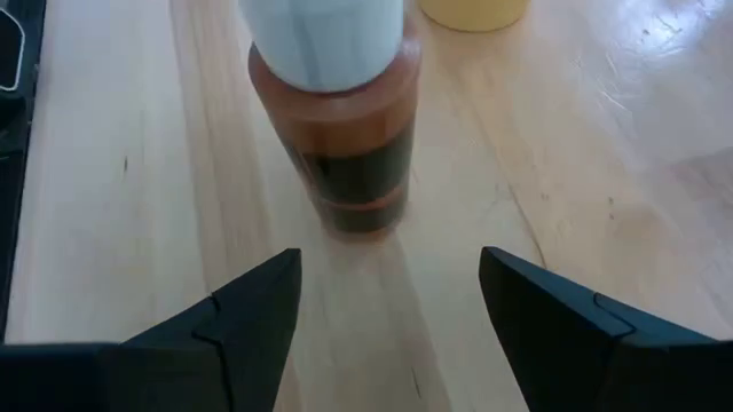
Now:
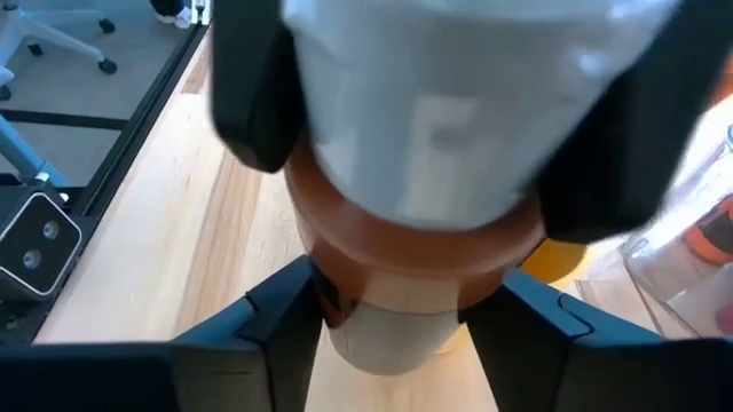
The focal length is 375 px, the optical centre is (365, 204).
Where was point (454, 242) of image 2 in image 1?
moved
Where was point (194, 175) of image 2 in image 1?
out of view
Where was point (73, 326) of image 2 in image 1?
[68, 128]
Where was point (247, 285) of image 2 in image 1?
[249, 32]
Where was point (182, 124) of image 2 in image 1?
out of view
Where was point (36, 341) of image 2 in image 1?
[33, 151]
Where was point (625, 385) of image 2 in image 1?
on the gripper
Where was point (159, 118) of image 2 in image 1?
out of view
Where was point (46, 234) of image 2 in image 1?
out of view
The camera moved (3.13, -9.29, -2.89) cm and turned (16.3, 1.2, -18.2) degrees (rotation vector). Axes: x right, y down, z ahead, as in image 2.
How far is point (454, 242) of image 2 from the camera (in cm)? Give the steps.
In image 1: it moved, so can't triangulate
Depth by eye ≈ 5.5 cm
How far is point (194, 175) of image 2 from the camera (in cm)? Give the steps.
In image 1: out of view, so can't triangulate
Depth by eye ≈ 27.4 cm
